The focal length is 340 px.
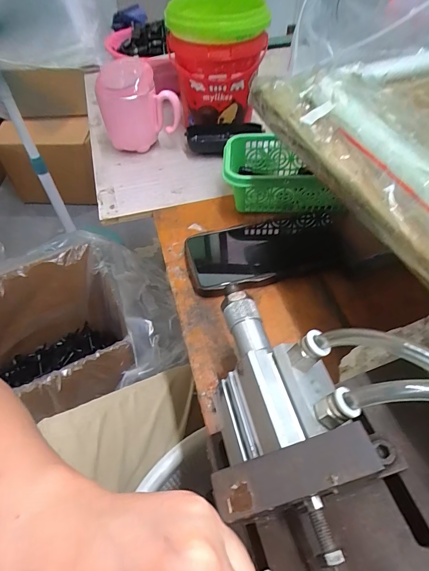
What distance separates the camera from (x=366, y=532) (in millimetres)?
178

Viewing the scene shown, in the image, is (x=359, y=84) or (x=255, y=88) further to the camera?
(x=255, y=88)

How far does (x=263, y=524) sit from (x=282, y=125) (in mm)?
278

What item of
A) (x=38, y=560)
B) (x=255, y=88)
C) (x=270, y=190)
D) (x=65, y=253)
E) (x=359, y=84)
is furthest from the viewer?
(x=65, y=253)

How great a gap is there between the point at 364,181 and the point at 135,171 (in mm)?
337

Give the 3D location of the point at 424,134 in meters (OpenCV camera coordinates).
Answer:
(0.142, -0.102, 0.228)

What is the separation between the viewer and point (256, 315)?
227mm

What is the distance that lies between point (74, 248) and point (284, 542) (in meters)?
0.693

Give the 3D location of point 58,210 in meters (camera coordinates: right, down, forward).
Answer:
(-0.554, -0.266, 1.179)

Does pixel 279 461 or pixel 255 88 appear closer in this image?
pixel 279 461

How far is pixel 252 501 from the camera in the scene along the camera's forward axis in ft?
0.463

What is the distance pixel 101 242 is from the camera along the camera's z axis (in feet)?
2.506

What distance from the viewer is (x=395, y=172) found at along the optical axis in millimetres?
196

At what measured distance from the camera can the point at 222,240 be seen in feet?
1.362

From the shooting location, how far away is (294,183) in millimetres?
355

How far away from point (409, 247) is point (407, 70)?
212 mm

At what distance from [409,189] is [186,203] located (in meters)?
0.281

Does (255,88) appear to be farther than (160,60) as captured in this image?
No

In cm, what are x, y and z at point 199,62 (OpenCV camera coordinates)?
(-1.9, -28.2, 42.2)

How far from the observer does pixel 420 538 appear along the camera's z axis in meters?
0.170

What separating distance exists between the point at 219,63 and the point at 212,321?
1.109 feet

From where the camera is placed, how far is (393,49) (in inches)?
13.79

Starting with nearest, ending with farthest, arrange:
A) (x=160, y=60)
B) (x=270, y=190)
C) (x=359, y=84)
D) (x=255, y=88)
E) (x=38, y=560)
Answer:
(x=38, y=560) → (x=359, y=84) → (x=255, y=88) → (x=270, y=190) → (x=160, y=60)
